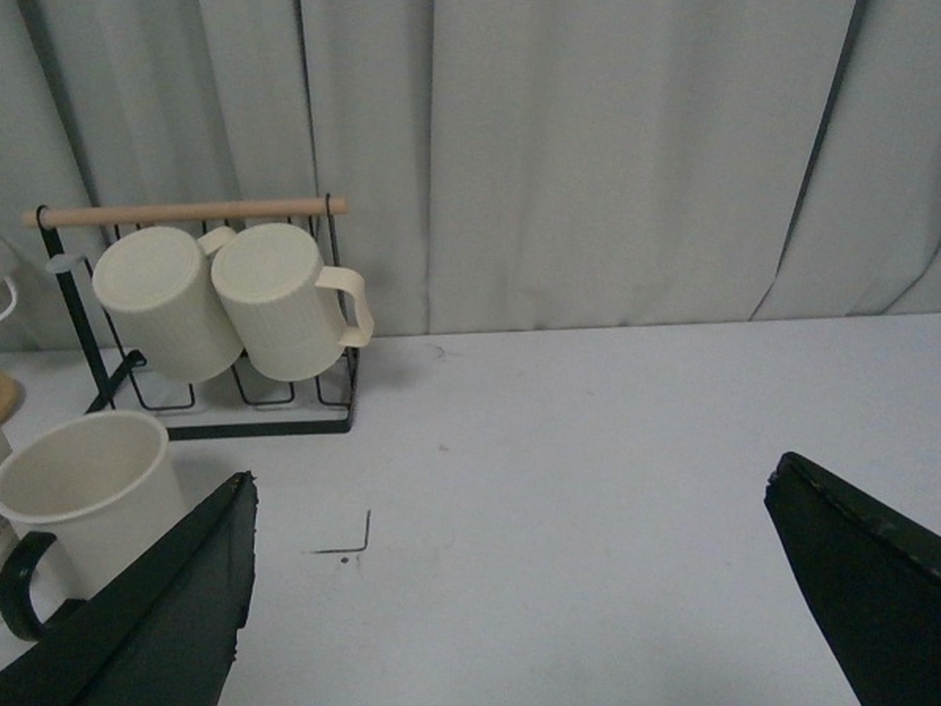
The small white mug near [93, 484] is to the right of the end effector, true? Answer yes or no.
no

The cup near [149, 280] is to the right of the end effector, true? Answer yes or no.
no

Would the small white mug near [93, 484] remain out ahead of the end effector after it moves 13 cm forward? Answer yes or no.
yes

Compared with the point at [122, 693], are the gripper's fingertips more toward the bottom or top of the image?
The gripper's fingertips are closer to the top edge than the point at [122, 693].

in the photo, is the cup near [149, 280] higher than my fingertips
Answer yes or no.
Yes.

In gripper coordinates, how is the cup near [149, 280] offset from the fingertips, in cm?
Move 20.3 cm left, 11.0 cm down and 30.7 cm forward.

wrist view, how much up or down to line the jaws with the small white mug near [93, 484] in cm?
Go 22.7 cm down.

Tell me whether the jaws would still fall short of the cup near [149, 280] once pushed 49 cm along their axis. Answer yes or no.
no

